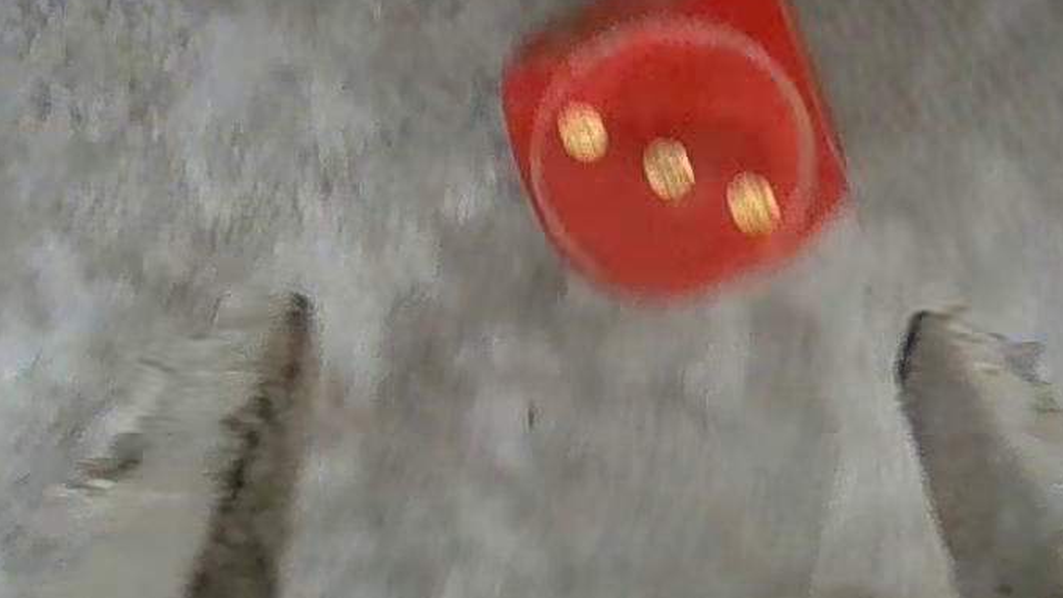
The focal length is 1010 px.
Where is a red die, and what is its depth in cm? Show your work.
Position in the image: (672, 120)
Edge pixels: (525, 185), (813, 77)
Size in the image = sqrt((813 - 525)^2 + (185 - 77)^2) = 308 px
Actual size ≈ 4.7 cm
Distance = focal length * actual size / size in the image = 1010 * 4.7 / 308 = 15.4 cm
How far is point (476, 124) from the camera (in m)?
0.215
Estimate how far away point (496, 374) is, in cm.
24.7
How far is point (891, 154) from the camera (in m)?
0.203
